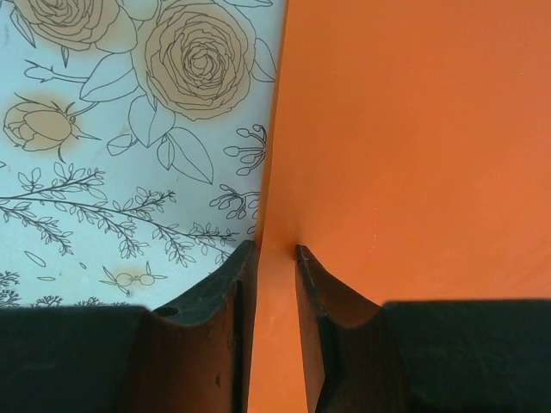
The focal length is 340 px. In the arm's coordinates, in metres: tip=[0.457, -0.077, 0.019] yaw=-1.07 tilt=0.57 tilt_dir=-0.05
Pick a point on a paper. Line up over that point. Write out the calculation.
Paper: pixel (413, 146)
Where the gripper would land: (270, 243)
Gap right in the picture ≈ 0.065 m
Gap up in the picture ≈ 0.042 m
Picture right, in the arm's axes = (cos(yaw), sin(yaw)) = (cos(-1.07), sin(-1.07)) = (0.480, -0.877)
Picture up, in the arm's axes = (-sin(yaw), cos(yaw)) = (0.877, 0.480)
Move = gap right * picture right + gap up * picture up = 0.065 * (0.480, -0.877) + 0.042 * (0.877, 0.480) = (0.068, -0.037) m
Goal = tip + move = (0.457, -0.077) + (0.068, -0.037) = (0.525, -0.114) m
Distance to move = sqrt(0.068^2 + (-0.037)^2) = 0.077 m
Lined up already (within 0.02 m)? 0.077 >= 0.02, so no
